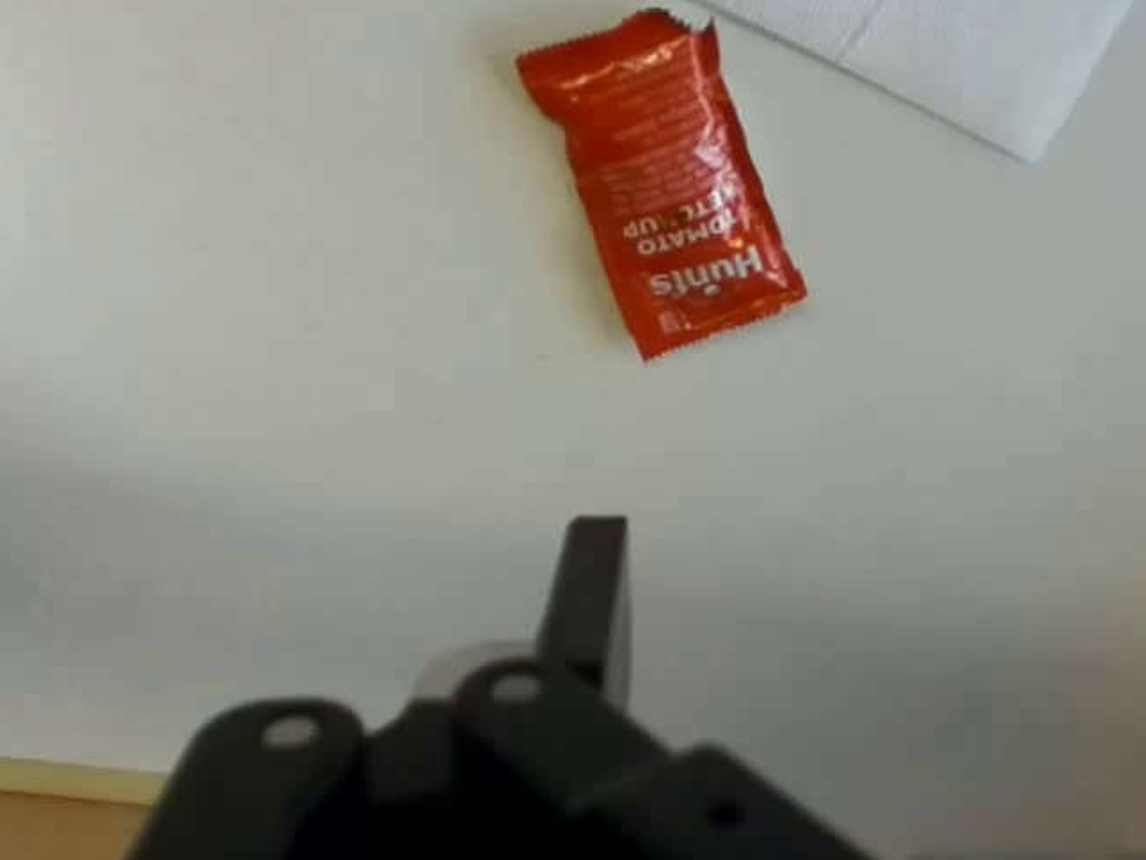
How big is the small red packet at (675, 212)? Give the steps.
Physical span ≈ 6.4 cm
Opposite edges: (608, 30), (719, 330)
Span in the image = √((719 − 608)² + (330 − 30)²) = 320 px
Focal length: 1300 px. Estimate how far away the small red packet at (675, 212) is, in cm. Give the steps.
Depth = focal length × physical span ÷ span in the image = 1300 × 6.4 ÷ 320 = 26.0 cm
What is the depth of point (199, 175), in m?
0.239
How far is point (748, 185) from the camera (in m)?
0.257
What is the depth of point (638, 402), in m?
0.280
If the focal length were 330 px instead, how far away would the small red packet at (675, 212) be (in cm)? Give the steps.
Depth = focal length × physical span ÷ span in the image = 330 × 6.4 ÷ 320 = 6.6 cm
